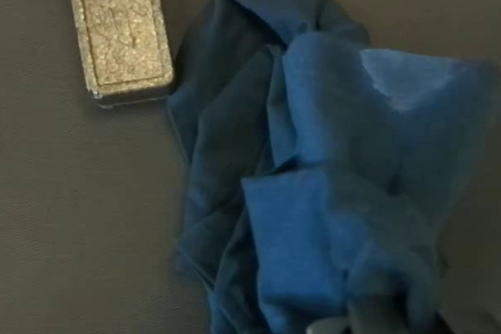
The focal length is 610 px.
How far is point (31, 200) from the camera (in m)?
0.363
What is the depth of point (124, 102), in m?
0.363
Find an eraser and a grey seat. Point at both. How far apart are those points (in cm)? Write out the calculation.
Eraser: pixel (119, 6), depth ≈ 34.8 cm
Grey seat: pixel (14, 213), depth ≈ 36.2 cm
Gap across the image ≈ 13.5 cm
Depth gap = 36.2 - 34.8 = 1.4 cm
Total distance = √(gap across the image² + depth gap²) = √(13.5² + 1.4²) = 13.6 cm
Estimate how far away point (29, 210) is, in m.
0.363
